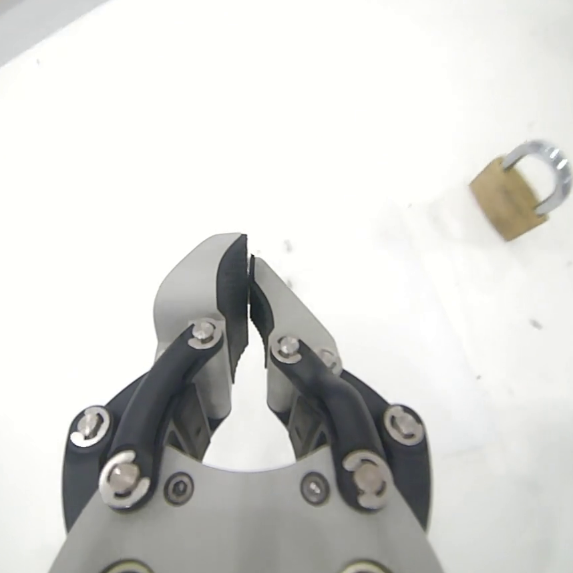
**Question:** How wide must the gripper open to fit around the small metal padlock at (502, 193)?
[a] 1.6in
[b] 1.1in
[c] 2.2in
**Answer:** a

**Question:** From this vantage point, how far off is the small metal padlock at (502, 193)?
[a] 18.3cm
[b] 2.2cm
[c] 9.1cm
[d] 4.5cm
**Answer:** a

